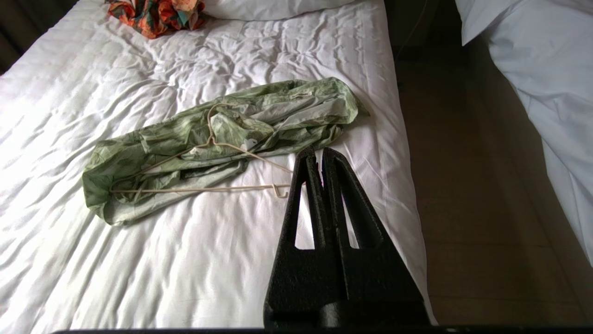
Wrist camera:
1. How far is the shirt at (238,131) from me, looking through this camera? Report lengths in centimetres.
About 64.1 centimetres from the camera.
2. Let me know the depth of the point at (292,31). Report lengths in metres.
The camera is 0.985 metres from the point at (292,31).
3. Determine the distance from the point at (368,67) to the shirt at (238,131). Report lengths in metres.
0.451 metres or so.
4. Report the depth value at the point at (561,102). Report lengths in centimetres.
It's about 90.9 centimetres away.
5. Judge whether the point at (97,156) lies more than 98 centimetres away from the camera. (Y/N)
N
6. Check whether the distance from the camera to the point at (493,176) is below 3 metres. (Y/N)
Y
